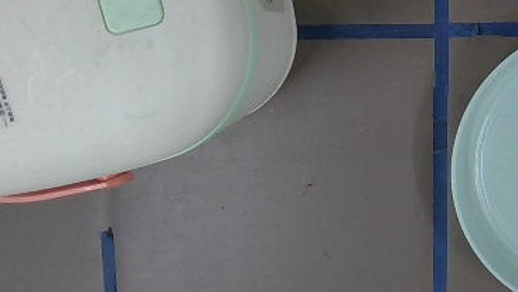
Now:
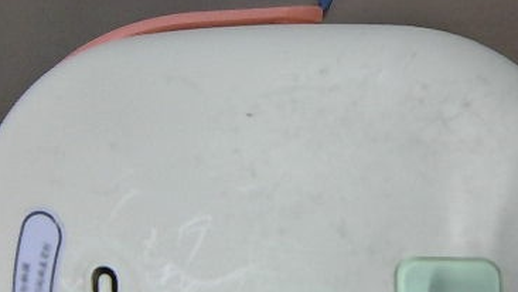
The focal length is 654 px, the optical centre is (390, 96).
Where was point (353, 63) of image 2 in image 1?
out of view
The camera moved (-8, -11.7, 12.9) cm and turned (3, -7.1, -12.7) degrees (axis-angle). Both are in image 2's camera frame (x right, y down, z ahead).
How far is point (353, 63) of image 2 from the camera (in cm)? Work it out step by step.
In image 1: out of view, so can't triangulate
Depth by eye ≈ 16.9 cm
